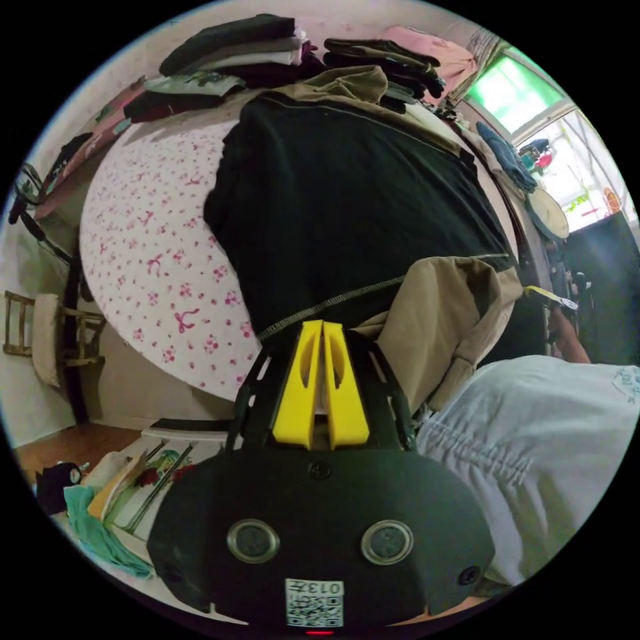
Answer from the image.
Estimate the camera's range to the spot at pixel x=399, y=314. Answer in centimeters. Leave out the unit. 19.9
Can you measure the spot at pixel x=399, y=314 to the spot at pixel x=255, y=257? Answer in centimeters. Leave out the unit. 17.7
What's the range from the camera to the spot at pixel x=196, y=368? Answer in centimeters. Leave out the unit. 18.1
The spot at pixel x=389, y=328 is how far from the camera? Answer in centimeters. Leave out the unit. 19.8
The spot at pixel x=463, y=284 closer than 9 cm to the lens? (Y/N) N
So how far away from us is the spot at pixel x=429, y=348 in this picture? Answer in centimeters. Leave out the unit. 19.9
